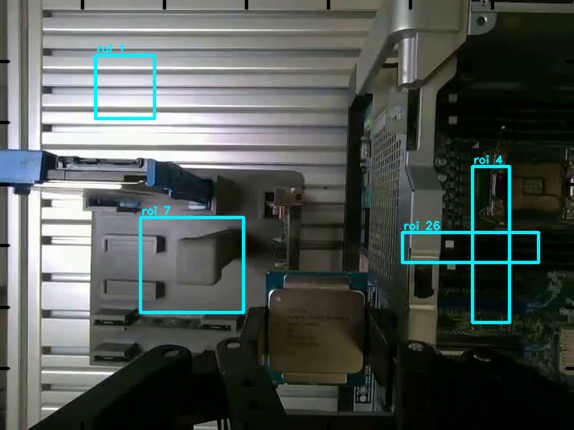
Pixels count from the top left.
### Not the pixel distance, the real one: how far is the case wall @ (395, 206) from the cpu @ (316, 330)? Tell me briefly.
Roughly 116mm in a straight line.

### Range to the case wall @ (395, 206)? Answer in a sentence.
The camera is 229mm from the case wall @ (395, 206).

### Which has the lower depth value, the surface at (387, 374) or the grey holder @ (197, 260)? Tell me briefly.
Closer: the surface at (387, 374)

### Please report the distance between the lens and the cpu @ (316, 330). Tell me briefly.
Roughly 145mm.

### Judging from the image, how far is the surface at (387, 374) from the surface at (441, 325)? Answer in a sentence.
My estimate is 271mm.

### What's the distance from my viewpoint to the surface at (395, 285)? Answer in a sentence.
The depth is 220mm.

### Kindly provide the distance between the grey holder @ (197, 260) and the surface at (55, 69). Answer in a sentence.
They're about 305mm apart.

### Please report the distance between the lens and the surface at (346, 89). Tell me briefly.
Around 363mm.

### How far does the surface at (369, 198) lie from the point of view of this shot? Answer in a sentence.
It's about 309mm away.

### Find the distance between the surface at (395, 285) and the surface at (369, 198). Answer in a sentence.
I'd say 107mm.

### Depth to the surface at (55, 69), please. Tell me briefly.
Close to 372mm.

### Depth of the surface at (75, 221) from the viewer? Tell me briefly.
Estimated at 374mm.

